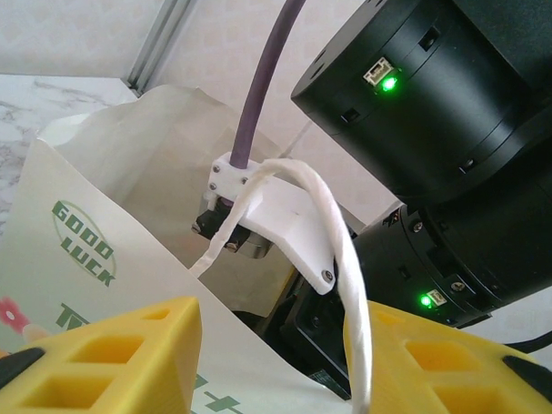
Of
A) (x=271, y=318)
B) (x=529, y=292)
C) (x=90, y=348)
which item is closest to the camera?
(x=90, y=348)

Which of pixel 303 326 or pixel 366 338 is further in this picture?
pixel 303 326

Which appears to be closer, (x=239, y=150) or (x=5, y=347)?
(x=239, y=150)

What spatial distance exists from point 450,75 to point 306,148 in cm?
53.4

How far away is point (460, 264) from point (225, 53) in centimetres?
61.6

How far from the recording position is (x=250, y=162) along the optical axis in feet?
0.52

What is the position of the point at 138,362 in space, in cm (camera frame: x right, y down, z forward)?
(-2.4, 2.7, 6.1)

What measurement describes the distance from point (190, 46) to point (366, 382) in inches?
27.94

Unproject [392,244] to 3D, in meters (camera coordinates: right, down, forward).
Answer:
(0.048, 0.015, 0.149)

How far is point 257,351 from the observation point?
5.11 inches

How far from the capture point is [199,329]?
94 mm

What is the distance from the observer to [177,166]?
0.740 feet

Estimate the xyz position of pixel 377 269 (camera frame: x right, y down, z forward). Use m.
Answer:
(0.043, 0.026, 0.151)

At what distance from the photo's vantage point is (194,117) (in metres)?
0.21

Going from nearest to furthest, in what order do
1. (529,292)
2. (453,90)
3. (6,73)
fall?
1. (453,90)
2. (529,292)
3. (6,73)

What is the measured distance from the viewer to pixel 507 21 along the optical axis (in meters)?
0.09

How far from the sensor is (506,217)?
0.392ft

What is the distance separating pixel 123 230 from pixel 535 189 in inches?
5.41

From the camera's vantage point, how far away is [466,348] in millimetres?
67

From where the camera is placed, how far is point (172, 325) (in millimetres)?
74

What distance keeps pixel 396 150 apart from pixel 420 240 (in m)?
0.05

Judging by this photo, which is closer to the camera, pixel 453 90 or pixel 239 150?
pixel 453 90

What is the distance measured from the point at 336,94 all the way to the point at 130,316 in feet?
0.26
